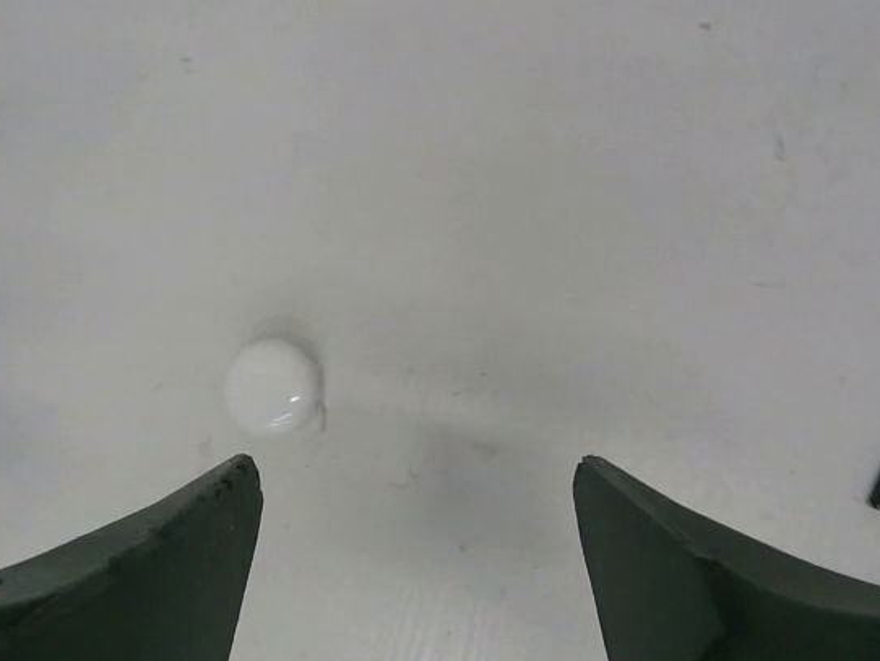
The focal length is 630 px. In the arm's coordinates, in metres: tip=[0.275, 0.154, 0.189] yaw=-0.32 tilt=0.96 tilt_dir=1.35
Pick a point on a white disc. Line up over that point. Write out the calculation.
White disc: at (271, 393)
Where the gripper would land: (467, 453)
Error right in the image ≈ -0.097 m
Error up in the image ≈ 0.029 m
Image right, in the arm's axes = (cos(yaw), sin(yaw)) = (cos(-0.32), sin(-0.32)) = (0.949, -0.315)
Image up, in the arm's axes = (-sin(yaw), cos(yaw)) = (0.315, 0.949)
Move = error right × image right + error up × image up = -0.097 × (0.949, -0.315) + 0.029 × (0.315, 0.949) = (-0.083, 0.058) m
Goal = tip + move = (0.275, 0.154) + (-0.083, 0.058) = (0.192, 0.212) m
Distance to move = √((-0.083)² + 0.058²) = 0.101 m
Lined up already (within 0.02 m)? 0.101 ≥ 0.02, so no
